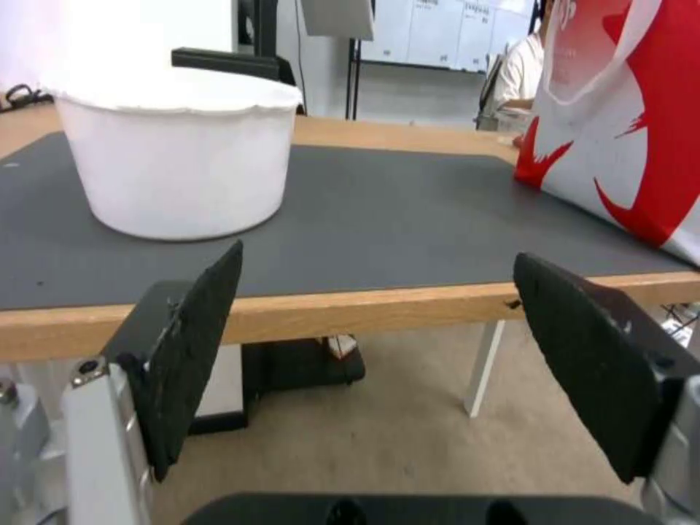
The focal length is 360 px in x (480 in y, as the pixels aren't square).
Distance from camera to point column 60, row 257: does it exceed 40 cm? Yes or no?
no
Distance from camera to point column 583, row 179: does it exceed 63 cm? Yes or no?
no
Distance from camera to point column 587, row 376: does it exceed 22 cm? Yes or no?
no
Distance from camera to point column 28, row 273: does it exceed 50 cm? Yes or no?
no
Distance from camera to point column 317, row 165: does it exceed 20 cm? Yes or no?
yes
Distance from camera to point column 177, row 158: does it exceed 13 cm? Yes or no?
yes
